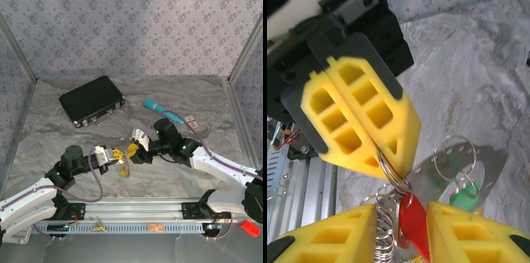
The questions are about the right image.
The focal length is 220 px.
fingertip distance (the red key at pixel column 412, row 220): 15 mm
